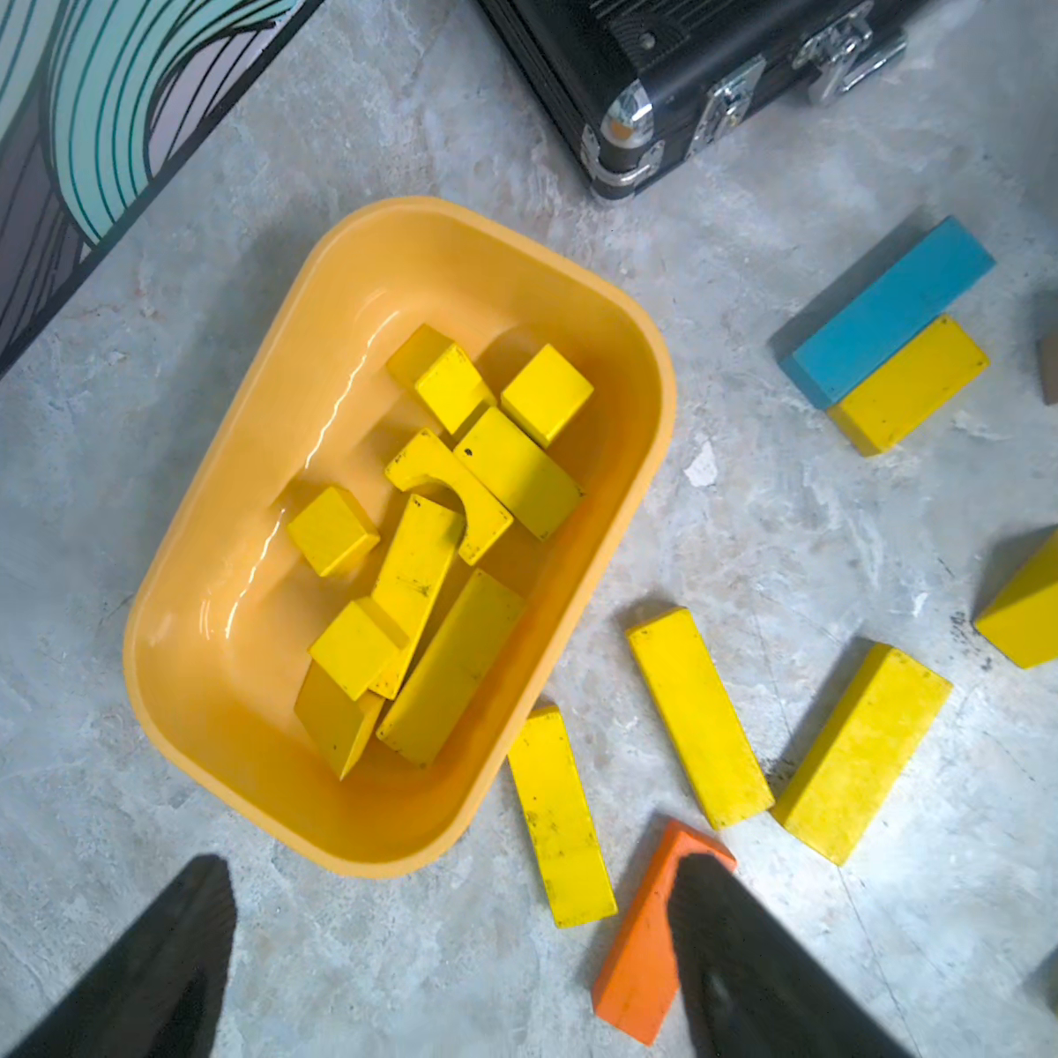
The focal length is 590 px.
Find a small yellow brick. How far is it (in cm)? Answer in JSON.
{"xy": [892, 699], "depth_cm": 26.1}
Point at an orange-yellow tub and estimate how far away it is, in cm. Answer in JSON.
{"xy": [234, 607], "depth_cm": 30.5}
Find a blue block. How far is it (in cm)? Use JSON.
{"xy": [939, 270], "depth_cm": 26.6}
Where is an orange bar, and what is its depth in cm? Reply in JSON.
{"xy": [633, 994], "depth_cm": 26.9}
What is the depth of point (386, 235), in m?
0.258
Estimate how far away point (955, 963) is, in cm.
26.6
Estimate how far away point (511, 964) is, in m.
0.289
